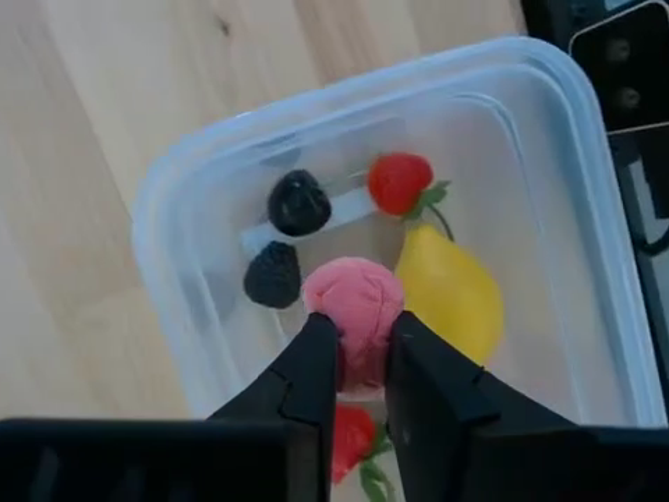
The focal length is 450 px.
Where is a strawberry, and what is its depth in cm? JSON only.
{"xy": [399, 181], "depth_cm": 18.6}
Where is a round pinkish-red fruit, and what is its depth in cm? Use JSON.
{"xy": [354, 310], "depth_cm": 9.9}
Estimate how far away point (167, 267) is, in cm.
19.3
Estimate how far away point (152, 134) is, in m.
0.198
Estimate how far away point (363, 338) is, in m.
0.097
